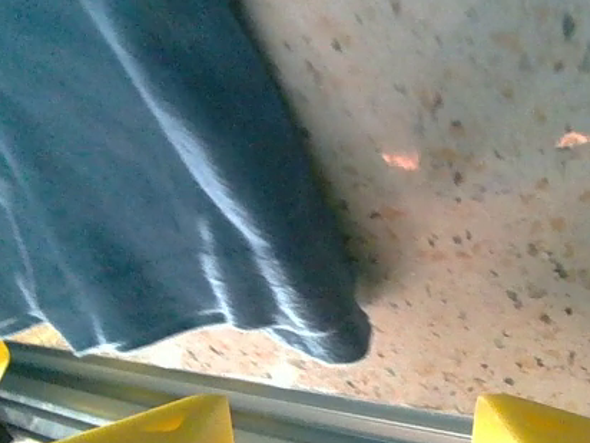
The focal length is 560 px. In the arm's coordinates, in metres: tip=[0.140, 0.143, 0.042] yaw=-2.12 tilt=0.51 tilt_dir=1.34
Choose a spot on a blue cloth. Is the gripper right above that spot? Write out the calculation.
Blue cloth: pixel (93, 156)
Going straight down, the gripper lands at: (428, 291)
Offset right in the picture ≈ -0.091 m
Offset up in the picture ≈ 0.011 m
Picture right, in the arm's axes = (cos(yaw), sin(yaw)) = (cos(-2.12), sin(-2.12)) = (-0.522, -0.853)
Picture up, in the arm's axes = (-sin(yaw), cos(yaw)) = (0.853, -0.522)
Move = offset right × picture right + offset up × picture up = -0.091 × (-0.522, -0.853) + 0.011 × (0.853, -0.522) = (0.057, 0.072) m
New position = tip + move = (0.140, 0.143) + (0.057, 0.072) = (0.197, 0.215) m
Length of the move = √(0.057² + 0.072²) = 0.092 m
Lined up (within 0.02 m)? 0.092 ≥ 0.02, so no
